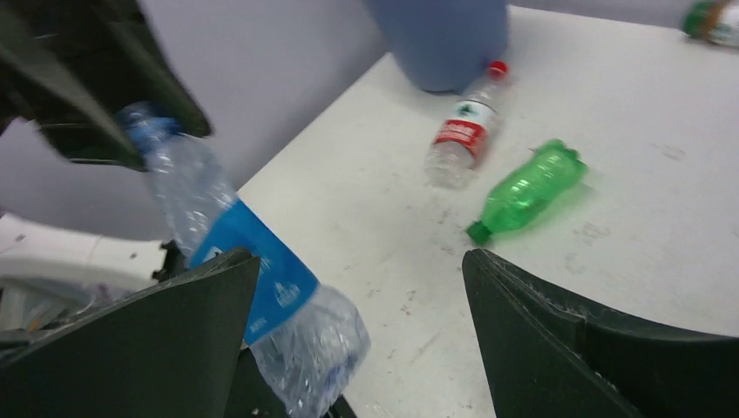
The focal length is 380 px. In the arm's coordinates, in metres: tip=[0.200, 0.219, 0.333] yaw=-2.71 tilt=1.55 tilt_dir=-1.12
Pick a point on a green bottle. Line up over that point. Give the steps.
Green bottle: at (525, 193)
Going straight down, the gripper lands at: (503, 407)
Error right in the picture ≈ 0.081 m
Error up in the picture ≈ 0.217 m
Picture right, in the arm's axes = (cos(yaw), sin(yaw)) = (cos(-2.71), sin(-2.71)) = (-0.908, -0.418)
Picture up, in the arm's axes = (-sin(yaw), cos(yaw)) = (0.418, -0.908)
Move = error right × picture right + error up × picture up = 0.081 × (-0.908, -0.418) + 0.217 × (0.418, -0.908) = (0.017, -0.231) m
Goal = tip + move = (0.200, 0.219) + (0.017, -0.231) = (0.217, -0.012) m
Distance to move = √(0.017² + (-0.231)²) = 0.232 m
Lined up already (within 0.02 m)? 0.232 ≥ 0.02, so no
